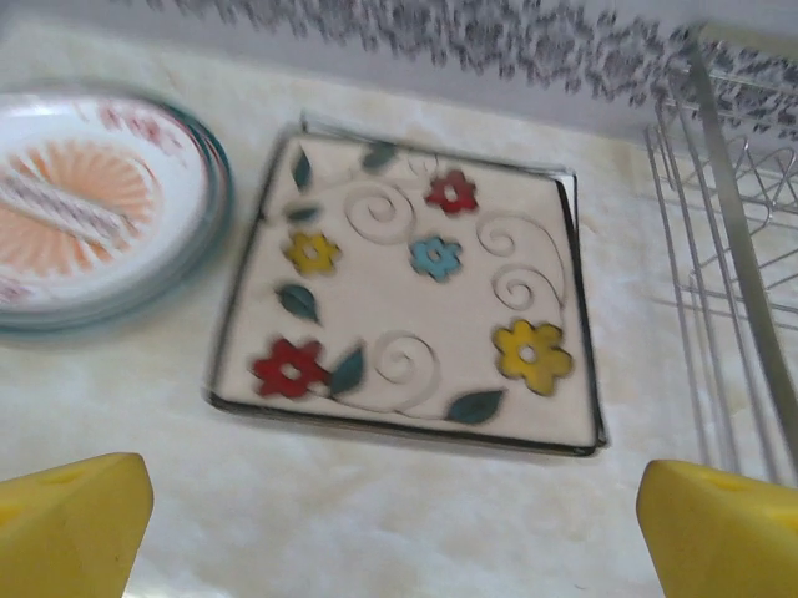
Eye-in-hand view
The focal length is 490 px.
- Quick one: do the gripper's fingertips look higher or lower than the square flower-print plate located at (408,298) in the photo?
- Lower
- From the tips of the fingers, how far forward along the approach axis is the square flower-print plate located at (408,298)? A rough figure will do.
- 21 centimeters
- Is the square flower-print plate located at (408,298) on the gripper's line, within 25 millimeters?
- No
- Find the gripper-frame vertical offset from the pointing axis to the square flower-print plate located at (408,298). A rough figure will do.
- 6 centimeters down
